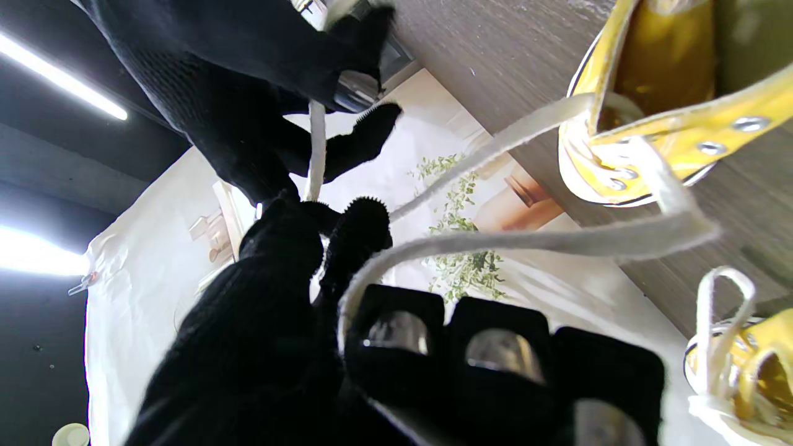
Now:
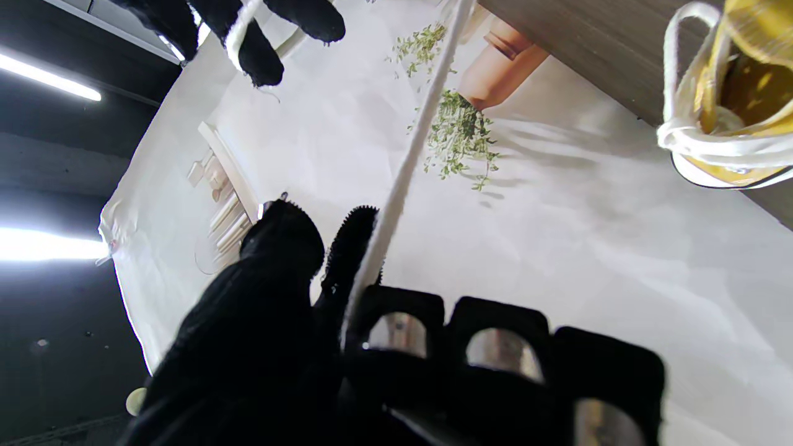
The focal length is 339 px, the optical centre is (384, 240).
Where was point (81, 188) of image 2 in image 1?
[85, 200]
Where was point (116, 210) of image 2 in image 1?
[107, 243]
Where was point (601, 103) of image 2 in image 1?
[612, 271]
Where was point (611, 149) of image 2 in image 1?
[617, 321]
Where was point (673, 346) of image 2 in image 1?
out of view
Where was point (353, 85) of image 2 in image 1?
[373, 187]
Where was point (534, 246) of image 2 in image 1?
hidden
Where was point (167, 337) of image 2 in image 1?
[120, 395]
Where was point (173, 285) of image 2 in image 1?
[142, 338]
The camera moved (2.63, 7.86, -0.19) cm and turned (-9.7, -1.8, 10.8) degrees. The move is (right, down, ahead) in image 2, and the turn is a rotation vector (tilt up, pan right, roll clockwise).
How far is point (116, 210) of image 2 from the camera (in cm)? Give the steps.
Match in image 1: (107, 243)
Lens distortion: small
Corrected for the turn = (107, 243) rotated by (9.7, 1.8, -10.8) degrees = (124, 236)
Disparity in y = 236 - 210 = 26 px
Pixels from centre = 236 - 240 = -4 px
Depth = (focal length * move down - pixels from centre * move ahead) / disparity = (339 * 7.86 - (-4) * (-0.19)) / 26 = (2664.54 - 0.76) / 26 = 2663.78 / 26 = 102.5 cm
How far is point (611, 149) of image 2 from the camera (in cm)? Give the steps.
Match in image 1: (617, 321)
Lens distortion: small
Corrected for the turn = (617, 321) rotated by (9.7, 1.8, -10.8) degrees = (635, 218)
Disparity in y = 218 - 149 = 69 px
Pixels from centre = 218 - 240 = -22 px
Depth = (focal length * move down - pixels from centre * move ahead) / disparity = (339 * 7.86 - (-22) * (-0.19)) / 69 = (2664.54 - 4.18) / 69 = 2660.36 / 69 = 38.6 cm
